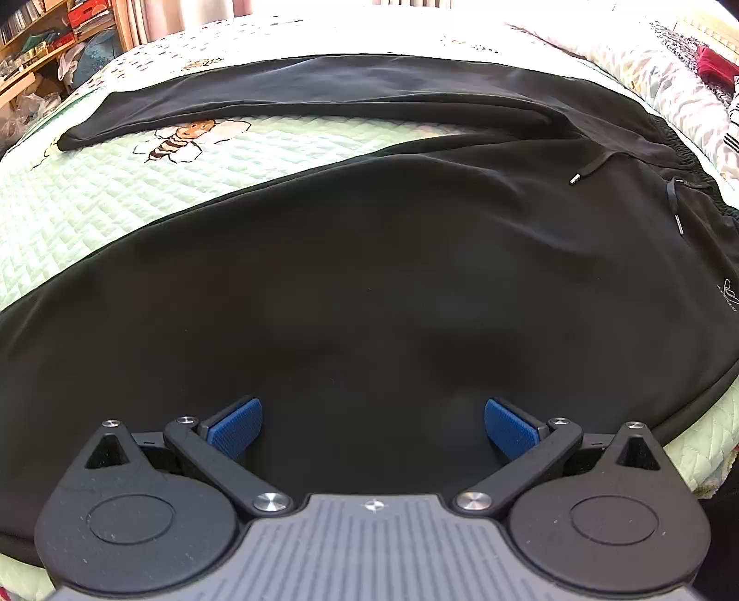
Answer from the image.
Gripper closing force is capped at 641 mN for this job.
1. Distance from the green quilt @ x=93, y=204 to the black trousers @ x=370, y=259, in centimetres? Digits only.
26.8
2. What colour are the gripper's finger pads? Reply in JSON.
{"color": "blue"}
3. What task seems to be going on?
Folding clothing on a bed
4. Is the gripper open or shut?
The gripper is open.
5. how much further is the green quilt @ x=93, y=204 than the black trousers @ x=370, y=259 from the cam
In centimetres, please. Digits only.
4.1
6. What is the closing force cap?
641 mN
